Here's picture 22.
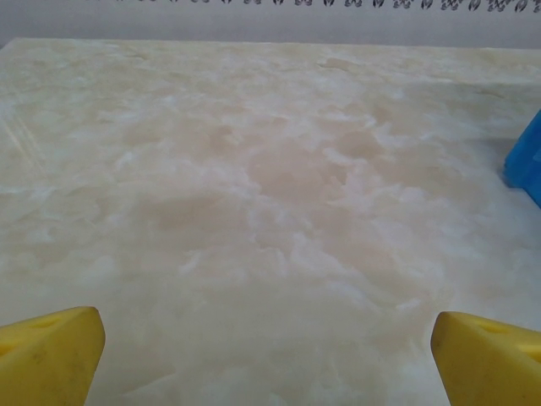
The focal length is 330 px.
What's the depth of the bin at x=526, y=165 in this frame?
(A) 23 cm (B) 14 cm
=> (A)
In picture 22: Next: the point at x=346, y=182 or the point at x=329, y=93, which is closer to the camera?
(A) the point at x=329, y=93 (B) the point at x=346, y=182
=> (B)
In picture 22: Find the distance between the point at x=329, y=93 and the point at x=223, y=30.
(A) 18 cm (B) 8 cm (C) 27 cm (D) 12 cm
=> (A)
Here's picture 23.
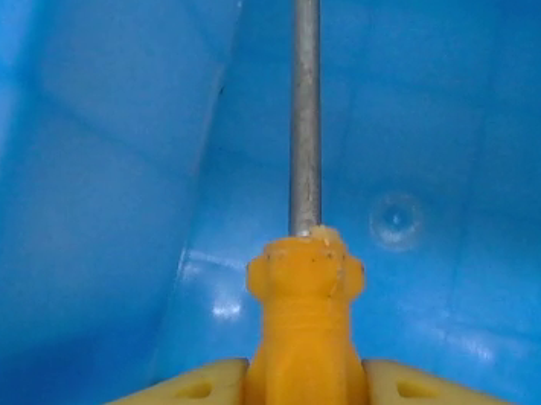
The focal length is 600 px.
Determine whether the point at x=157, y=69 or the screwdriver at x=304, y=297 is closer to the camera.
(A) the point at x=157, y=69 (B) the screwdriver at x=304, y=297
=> (B)
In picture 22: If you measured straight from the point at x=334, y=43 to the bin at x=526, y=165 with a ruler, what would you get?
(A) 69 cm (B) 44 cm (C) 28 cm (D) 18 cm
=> (C)
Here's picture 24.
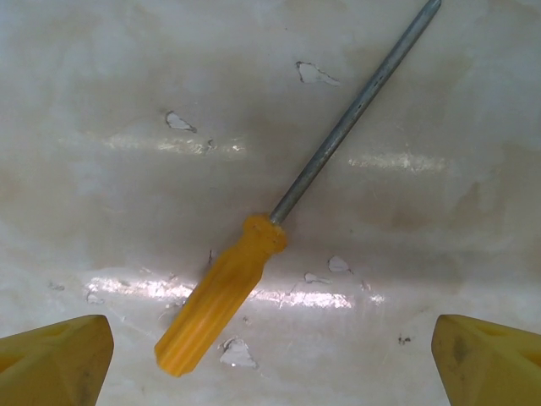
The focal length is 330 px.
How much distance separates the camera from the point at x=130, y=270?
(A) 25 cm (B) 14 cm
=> (B)
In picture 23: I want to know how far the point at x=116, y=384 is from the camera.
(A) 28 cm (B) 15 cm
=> (B)
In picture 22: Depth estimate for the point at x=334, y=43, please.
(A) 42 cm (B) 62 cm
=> (A)
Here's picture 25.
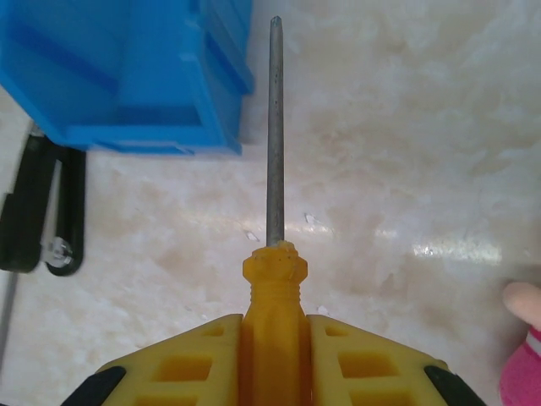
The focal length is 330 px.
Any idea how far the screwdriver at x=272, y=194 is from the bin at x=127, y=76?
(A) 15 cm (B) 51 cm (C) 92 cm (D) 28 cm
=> (D)
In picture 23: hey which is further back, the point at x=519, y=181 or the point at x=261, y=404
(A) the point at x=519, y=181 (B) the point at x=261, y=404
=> (A)
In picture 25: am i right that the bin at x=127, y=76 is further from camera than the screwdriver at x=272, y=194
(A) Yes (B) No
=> (A)
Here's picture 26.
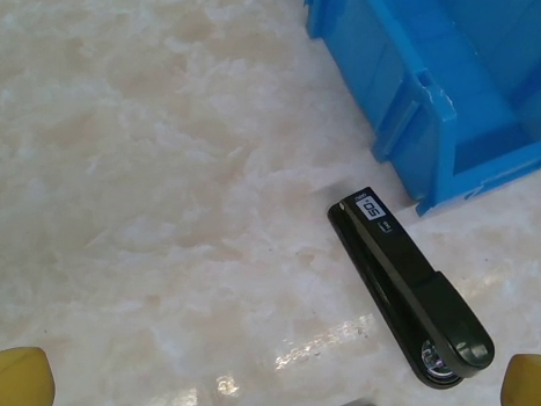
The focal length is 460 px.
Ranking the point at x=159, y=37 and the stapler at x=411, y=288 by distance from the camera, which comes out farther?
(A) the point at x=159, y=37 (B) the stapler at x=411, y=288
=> (A)
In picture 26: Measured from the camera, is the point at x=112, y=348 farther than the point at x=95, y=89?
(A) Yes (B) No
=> (B)
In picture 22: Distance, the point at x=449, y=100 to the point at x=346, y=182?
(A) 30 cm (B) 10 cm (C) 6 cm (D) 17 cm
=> (D)
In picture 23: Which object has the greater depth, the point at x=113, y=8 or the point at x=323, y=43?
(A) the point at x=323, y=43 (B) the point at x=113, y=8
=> (A)
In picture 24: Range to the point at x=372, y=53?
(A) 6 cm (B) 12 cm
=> (B)
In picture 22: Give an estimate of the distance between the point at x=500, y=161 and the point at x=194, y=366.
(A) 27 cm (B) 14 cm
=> (A)
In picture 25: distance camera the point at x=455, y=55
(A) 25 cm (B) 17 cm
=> (A)
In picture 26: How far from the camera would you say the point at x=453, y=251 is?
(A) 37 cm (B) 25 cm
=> (A)
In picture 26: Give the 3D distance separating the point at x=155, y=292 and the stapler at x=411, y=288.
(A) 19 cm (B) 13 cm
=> (A)
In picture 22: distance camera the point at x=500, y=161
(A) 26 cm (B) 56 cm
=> (A)
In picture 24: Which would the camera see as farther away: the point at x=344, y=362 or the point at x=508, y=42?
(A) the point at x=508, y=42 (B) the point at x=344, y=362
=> (B)
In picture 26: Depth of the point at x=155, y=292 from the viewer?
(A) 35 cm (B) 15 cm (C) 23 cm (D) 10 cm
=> (A)
